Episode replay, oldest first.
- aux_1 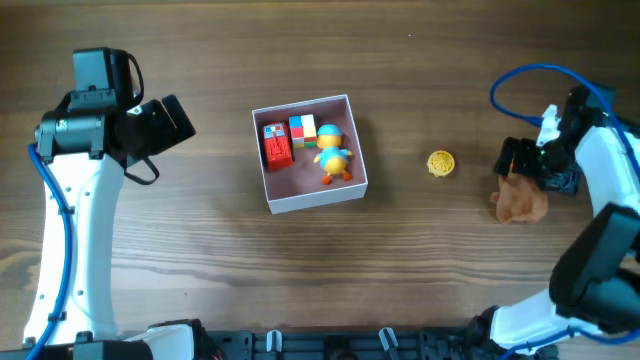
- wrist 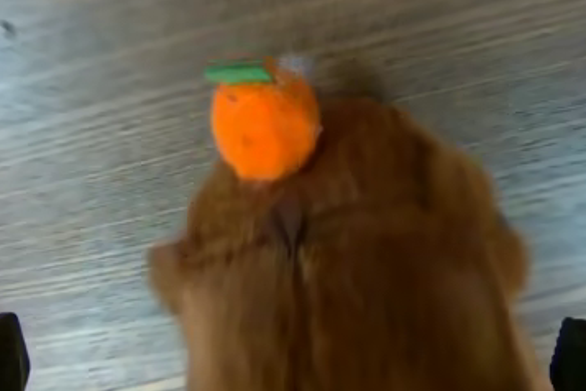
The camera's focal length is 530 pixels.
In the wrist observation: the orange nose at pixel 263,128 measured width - 0.021 m
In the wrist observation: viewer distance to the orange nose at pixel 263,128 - 0.095 m
